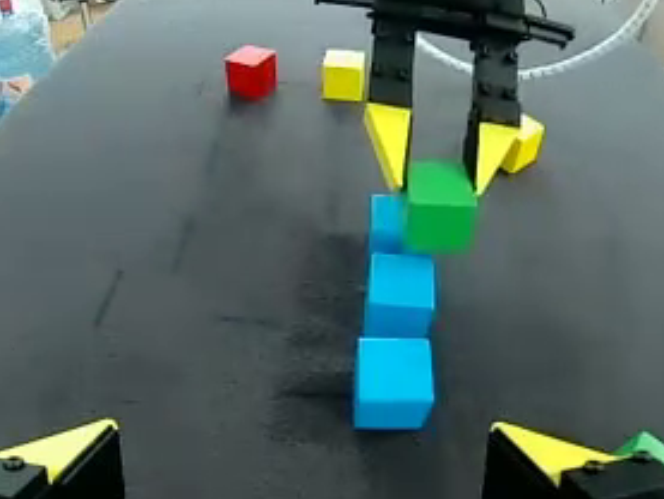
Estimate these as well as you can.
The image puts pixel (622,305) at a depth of 10 inches.
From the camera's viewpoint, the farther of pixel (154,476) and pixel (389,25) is pixel (389,25).
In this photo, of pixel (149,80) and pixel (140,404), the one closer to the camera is pixel (140,404).
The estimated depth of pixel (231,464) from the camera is 8 inches.
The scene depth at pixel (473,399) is 9 inches.
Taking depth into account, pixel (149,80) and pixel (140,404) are 12 inches apart.
